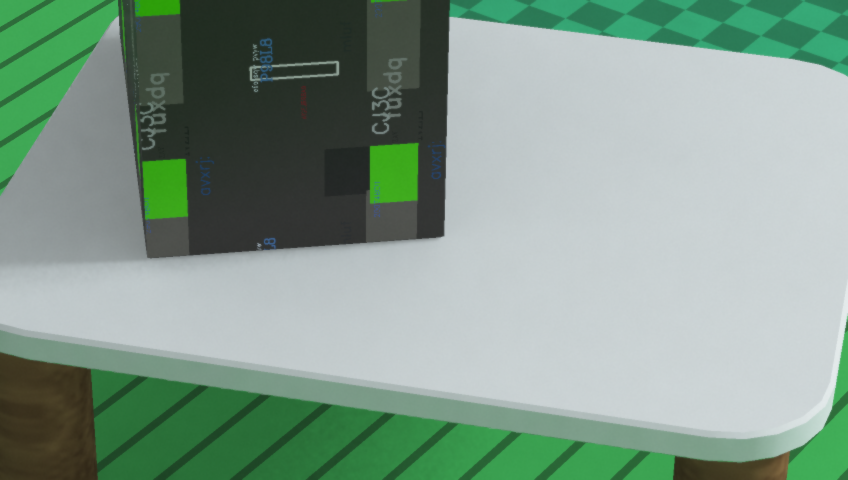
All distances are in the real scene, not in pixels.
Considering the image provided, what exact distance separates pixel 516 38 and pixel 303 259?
0.113 metres

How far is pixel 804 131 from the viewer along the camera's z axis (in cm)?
68.3

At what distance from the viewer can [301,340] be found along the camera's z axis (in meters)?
0.609

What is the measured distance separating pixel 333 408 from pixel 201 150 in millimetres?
110

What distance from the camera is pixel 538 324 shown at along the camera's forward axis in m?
0.615

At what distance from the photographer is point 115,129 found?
67.9cm

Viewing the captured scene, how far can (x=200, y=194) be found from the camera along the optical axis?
625mm

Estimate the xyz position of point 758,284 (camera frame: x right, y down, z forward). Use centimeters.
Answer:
(7.5, 1.0, 62.9)

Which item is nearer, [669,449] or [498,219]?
[669,449]

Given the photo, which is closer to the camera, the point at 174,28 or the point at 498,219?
the point at 174,28

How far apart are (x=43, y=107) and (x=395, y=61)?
0.770 ft

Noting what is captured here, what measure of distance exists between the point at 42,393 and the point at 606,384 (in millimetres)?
127

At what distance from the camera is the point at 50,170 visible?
663 millimetres

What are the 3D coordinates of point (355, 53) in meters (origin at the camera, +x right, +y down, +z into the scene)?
(-0.015, -0.041, 0.611)

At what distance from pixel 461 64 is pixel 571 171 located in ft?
0.182

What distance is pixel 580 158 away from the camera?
2.202 feet

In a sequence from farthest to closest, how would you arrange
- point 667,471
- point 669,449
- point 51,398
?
point 667,471, point 51,398, point 669,449

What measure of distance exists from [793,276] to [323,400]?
11.2cm

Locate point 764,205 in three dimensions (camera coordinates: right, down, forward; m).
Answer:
(0.080, -0.008, 0.655)

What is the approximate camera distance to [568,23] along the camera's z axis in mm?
2739

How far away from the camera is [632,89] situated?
0.698m

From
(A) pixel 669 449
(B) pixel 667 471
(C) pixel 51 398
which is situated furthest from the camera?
(B) pixel 667 471
